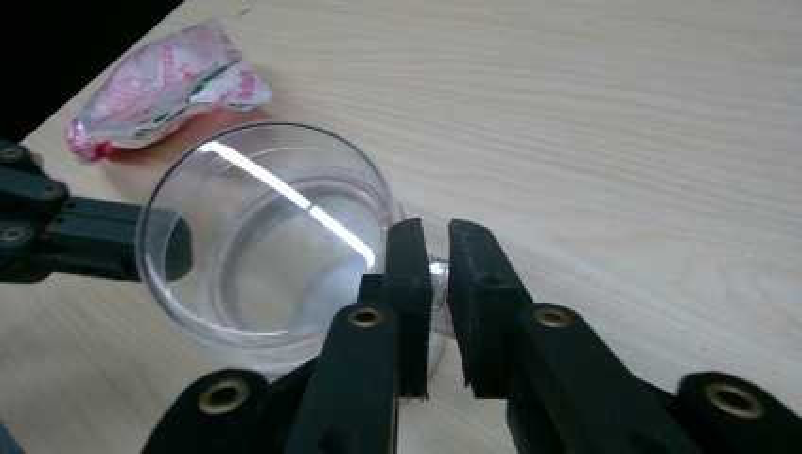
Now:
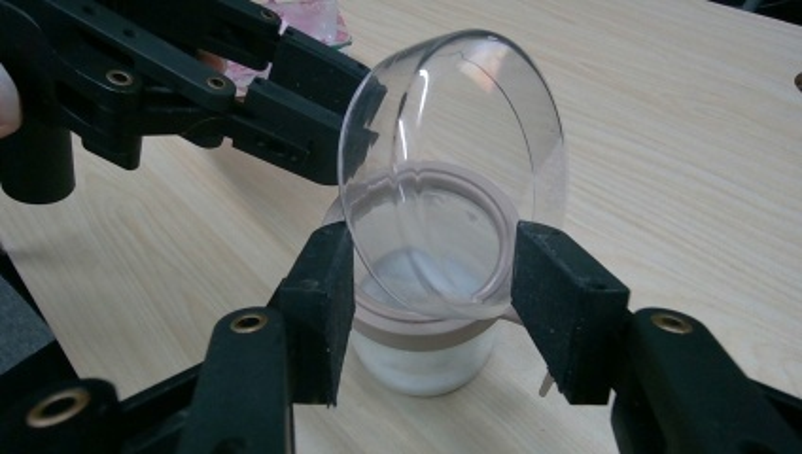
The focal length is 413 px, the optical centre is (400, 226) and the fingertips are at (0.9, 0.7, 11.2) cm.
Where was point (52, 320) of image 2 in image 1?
[9, 424]
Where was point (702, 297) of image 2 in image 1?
[657, 230]
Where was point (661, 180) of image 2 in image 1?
[596, 114]
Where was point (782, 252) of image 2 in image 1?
[734, 158]
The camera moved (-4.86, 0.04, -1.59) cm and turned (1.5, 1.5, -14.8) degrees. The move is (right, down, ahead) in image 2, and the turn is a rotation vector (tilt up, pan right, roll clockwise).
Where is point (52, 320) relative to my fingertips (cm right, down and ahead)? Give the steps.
Same point in image 1: (9, 424)
Lens distortion: small
With the camera's turn undone = (9, 424) rotated by (-1.5, -1.5, 14.8) degrees = (-57, 330)
Disparity in x = -57 − 52 = -109 px
Pixels from centre = -57 − 400 = -457 px
Depth = (focal length × move right − pixels from centre × move ahead) / disparity = (413 × (-4.86) − (-457) × (-1.59)) / (-109) = (-2007.18 − 726.63) / (-109) = -2733.81 / (-109) = 25.1 cm
Right of the camera ≈ -21.4 cm
Down from the camera ≈ 5.8 cm
From the fingertips = (right, down, depth) − fingertips = (-21.4, 5.8, 25.1) − (0.9, 0.7, 11.2) = (-22.3, 5.1, 13.9) cm
Is that point where the fingertips would close? no
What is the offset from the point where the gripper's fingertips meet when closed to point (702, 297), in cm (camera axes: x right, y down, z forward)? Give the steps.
Same point in image 1: (657, 230)
Lens distortion: small
With the camera's turn undone = (657, 230) rotated by (-1.5, -1.5, 14.8) degrees = (632, 304)
Disparity in x = 632 − 702 = -70 px
Pixels from centre = 632 − 400 = 232 px
Depth = (focal length × move right − pixels from centre × move ahead) / disparity = (413 × (-4.86) − 232 × (-1.59)) / (-70) = (-2007.18 − (-368.88)) / (-70) = -1638.3 / (-70) = 23.4 cm
Right of the camera ≈ 17.3 cm
Down from the camera ≈ 4.1 cm
From the fingertips = (right, down, depth) − fingertips = (17.3, 4.1, 23.4) − (0.9, 0.7, 11.2) = (16.4, 3.4, 12.2) cm
Is that point where the fingertips would close? no
